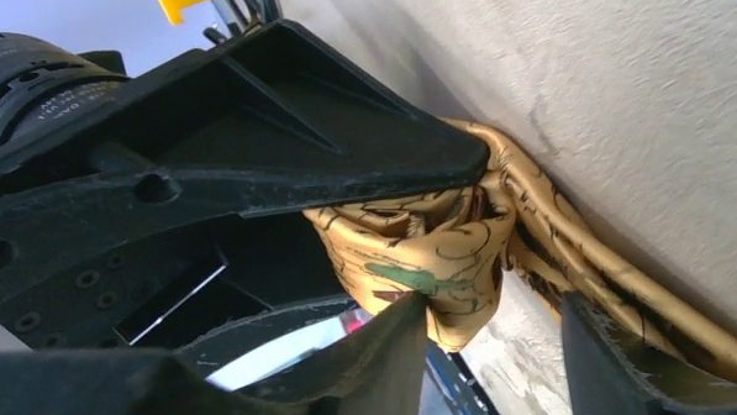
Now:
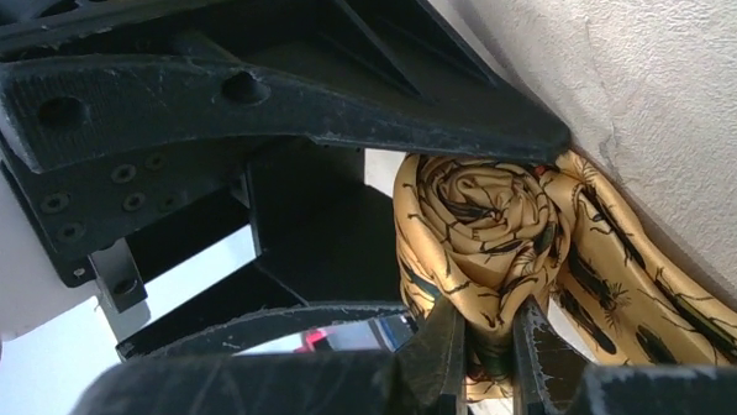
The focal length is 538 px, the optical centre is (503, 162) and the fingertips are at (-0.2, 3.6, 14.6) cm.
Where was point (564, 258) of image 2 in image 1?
[510, 235]
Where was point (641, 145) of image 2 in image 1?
[563, 110]
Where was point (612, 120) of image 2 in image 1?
[535, 87]
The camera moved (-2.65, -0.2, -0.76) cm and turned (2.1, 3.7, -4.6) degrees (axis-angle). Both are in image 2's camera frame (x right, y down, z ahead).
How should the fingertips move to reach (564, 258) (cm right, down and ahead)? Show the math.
Match in image 1: (510, 235)
Lens distortion: small
With the camera's turn undone = (510, 235) rotated by (-2.1, -3.7, 4.6) degrees = (468, 254)
Shift in x = 468 − 564 = -96 px
Pixels from centre = 468 − 503 = -35 px
Depth = (focal length × move right − pixels from centre × move ahead) ÷ shift = (538 × (-2.65) − (-35) × (-0.76)) ÷ (-96) = (-1425.7 − 26.6) ÷ (-96) = -1452.3 ÷ (-96) = 15.1 cm
Right of the camera = (x − centre x) × depth ÷ focal length = (564 − 503) × 15.1 ÷ 538 = 1.7 cm
Down from the camera = (y − centre y) × depth ÷ focal length = (258 − 162) × 15.1 ÷ 538 = 2.7 cm
From the fingertips = (right, down, depth) − fingertips = (1.7, 2.7, 15.1) − (-0.2, 3.6, 14.6) = (1.9, -0.9, 0.5) cm
Between the fingers? maybe
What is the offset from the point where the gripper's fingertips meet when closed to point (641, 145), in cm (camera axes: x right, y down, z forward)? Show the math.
Match in image 1: (563, 110)
Lens distortion: small
With the camera's turn undone = (563, 110) rotated by (-2.1, -3.7, 4.6) degrees = (531, 134)
Shift in x = 531 − 641 = -110 px
Pixels from centre = 531 − 503 = 28 px
Depth = (focal length × move right − pixels from centre × move ahead) ÷ shift = (538 × (-2.65) − 28 × (-0.76)) ÷ (-110) = (-1425.7 − (-21.28)) ÷ (-110) = -1404.42 ÷ (-110) = 12.8 cm
Right of the camera = (x − centre x) × depth ÷ focal length = (641 − 503) × 12.8 ÷ 538 = 3.3 cm
Down from the camera = (y − centre y) × depth ÷ focal length = (145 − 162) × 12.8 ÷ 538 = -0.4 cm
From the fingertips = (right, down, depth) − fingertips = (3.3, -0.4, 12.8) − (-0.2, 3.6, 14.6) = (3.5, -4.0, -1.8) cm
Between the fingers? no
